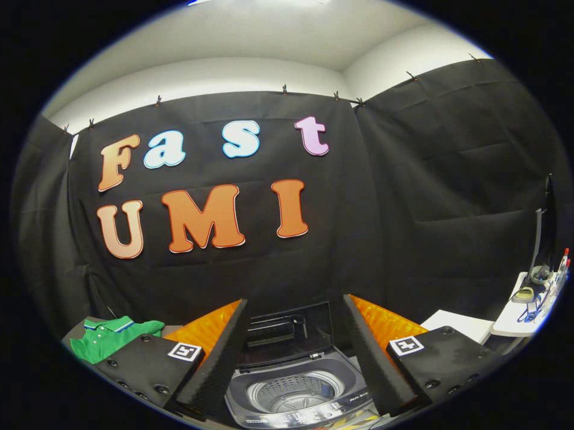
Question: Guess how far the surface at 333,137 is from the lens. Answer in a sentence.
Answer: The depth of the surface at 333,137 is 1061 millimetres.

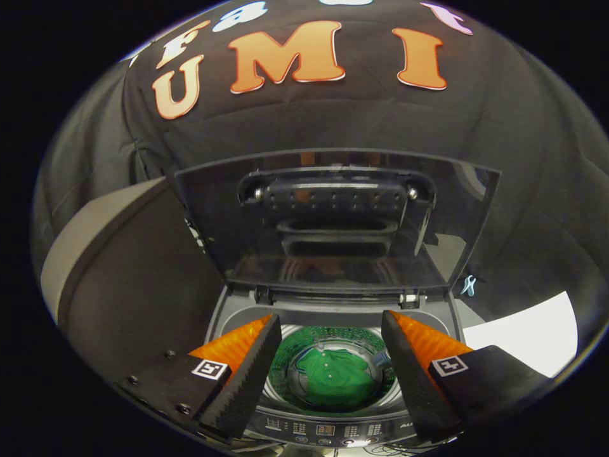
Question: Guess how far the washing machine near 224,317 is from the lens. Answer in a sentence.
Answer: The depth of the washing machine near 224,317 is 285 millimetres.

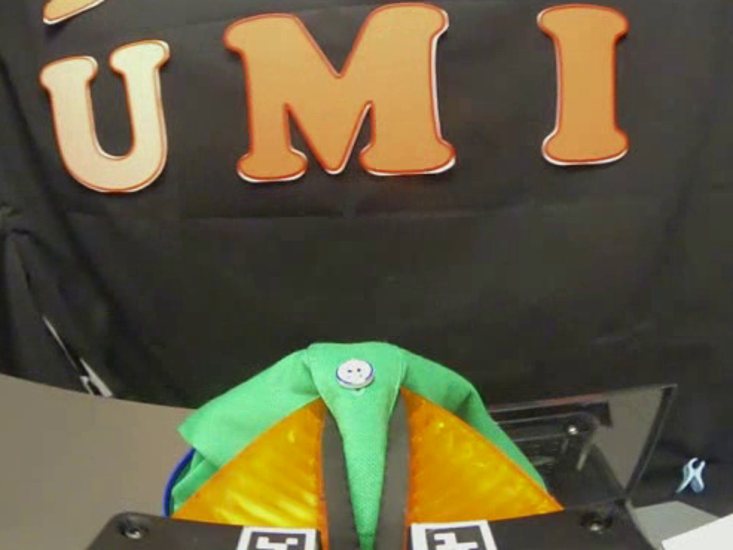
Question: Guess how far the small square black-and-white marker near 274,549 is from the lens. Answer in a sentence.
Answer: The depth of the small square black-and-white marker near 274,549 is 72 millimetres.

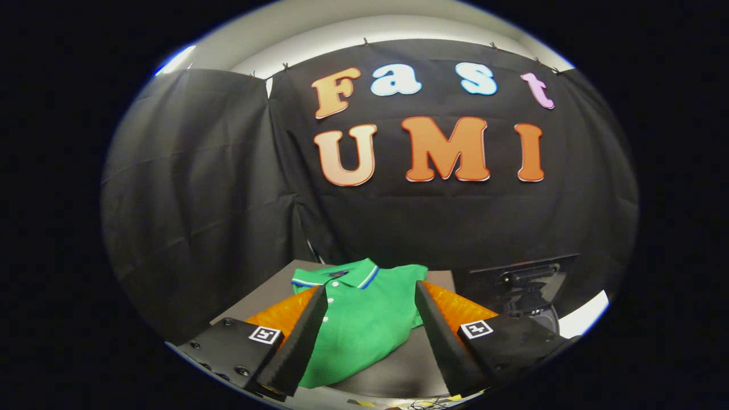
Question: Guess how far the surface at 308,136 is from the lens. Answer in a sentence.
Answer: The depth of the surface at 308,136 is 920 millimetres.

